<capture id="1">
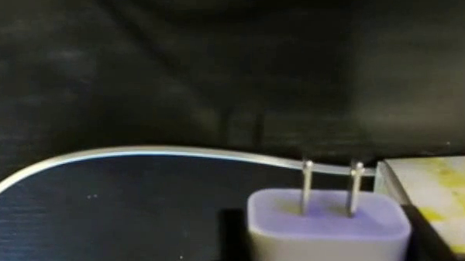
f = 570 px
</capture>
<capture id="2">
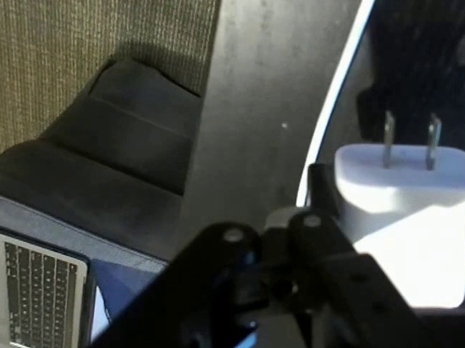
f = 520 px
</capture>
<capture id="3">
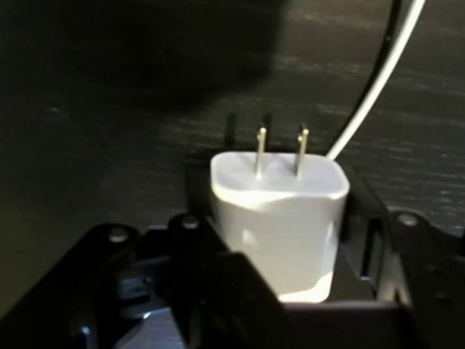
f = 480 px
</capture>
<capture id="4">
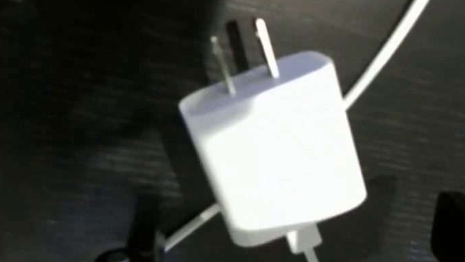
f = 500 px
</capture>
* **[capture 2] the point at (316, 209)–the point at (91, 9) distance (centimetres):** 102
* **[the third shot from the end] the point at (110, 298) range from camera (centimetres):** 82
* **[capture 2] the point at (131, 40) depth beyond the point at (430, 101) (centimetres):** 89
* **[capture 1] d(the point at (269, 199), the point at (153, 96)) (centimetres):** 7
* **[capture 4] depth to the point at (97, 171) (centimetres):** 16
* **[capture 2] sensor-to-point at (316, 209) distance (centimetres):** 13
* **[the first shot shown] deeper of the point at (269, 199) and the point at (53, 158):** point at (53, 158)
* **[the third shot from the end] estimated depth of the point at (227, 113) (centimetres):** 20
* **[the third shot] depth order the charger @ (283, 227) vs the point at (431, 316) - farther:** charger @ (283, 227)
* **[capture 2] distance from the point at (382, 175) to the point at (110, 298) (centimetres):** 73
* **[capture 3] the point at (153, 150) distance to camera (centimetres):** 17
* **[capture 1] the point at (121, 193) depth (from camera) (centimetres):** 23
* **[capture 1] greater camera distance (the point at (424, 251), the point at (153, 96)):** point at (153, 96)
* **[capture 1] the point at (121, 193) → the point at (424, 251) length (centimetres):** 13
